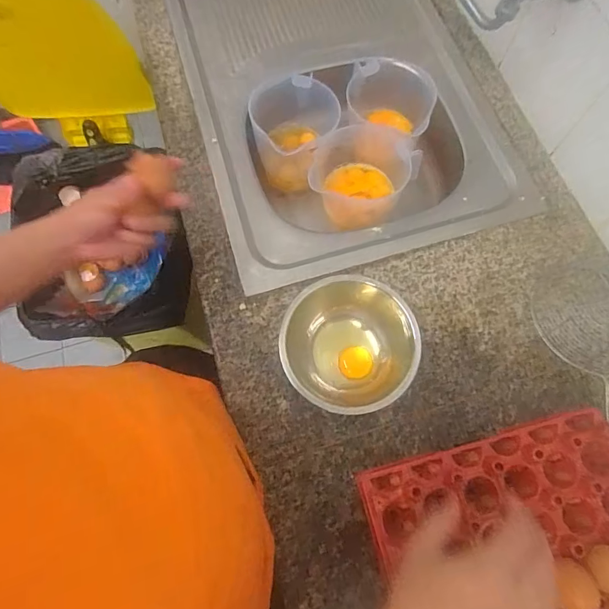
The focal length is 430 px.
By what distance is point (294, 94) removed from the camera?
2.578 ft

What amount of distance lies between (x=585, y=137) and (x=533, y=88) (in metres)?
0.13

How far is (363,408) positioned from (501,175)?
468mm

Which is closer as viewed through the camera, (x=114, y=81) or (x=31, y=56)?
(x=31, y=56)

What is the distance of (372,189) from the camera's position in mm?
748

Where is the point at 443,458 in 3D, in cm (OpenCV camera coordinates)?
(15.5, 17.1, 48.2)

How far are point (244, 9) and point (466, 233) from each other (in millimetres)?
619

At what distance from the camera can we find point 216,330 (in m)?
0.62

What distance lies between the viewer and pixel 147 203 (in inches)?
18.84

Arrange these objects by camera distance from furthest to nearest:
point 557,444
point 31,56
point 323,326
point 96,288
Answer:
point 96,288 > point 31,56 > point 323,326 > point 557,444

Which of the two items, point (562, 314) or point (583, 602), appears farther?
point (562, 314)

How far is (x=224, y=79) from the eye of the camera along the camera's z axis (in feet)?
2.56

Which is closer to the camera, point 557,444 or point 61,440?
point 61,440

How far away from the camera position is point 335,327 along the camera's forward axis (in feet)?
1.99

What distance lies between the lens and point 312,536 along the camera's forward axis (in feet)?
1.76

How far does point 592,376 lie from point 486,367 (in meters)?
0.14

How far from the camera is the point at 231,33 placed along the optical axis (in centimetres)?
81.6

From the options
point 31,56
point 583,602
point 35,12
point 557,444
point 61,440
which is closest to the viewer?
point 61,440

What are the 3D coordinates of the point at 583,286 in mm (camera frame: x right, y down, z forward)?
(418, -27, 632)

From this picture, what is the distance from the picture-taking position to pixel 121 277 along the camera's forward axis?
100.5cm

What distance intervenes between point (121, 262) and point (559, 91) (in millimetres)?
922

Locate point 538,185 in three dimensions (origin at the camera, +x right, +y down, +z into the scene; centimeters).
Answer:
(38.7, -19.6, 69.1)

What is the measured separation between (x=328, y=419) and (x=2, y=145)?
5.777ft
